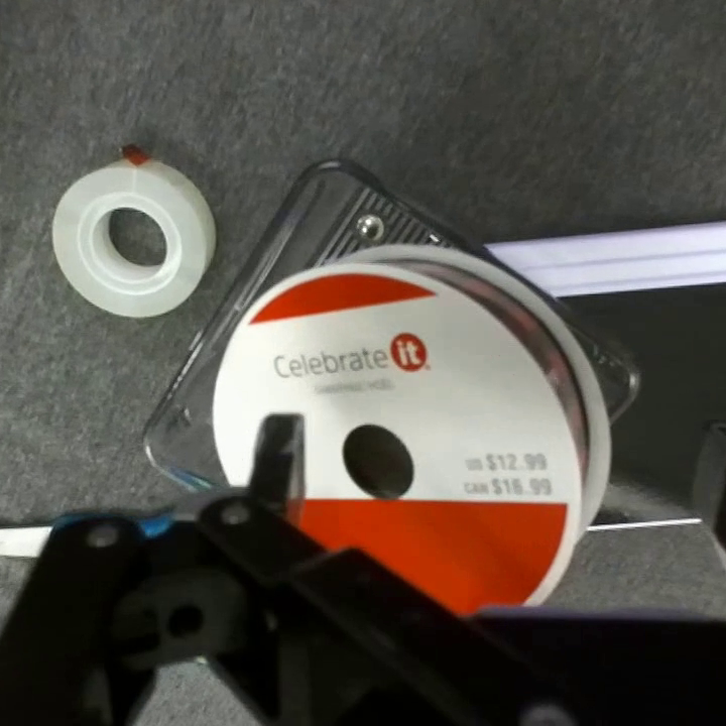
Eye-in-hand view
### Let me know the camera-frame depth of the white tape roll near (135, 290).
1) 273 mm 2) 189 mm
1

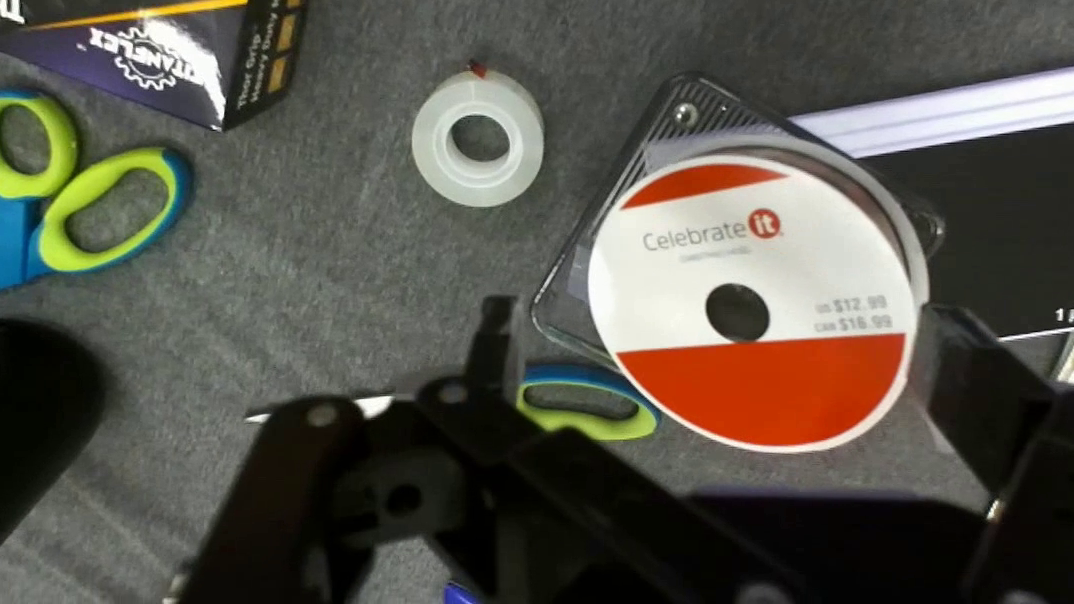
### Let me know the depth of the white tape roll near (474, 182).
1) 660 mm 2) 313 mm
2

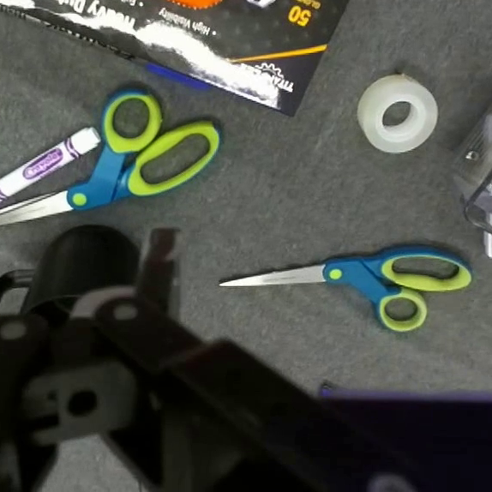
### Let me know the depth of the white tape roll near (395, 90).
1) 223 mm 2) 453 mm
2

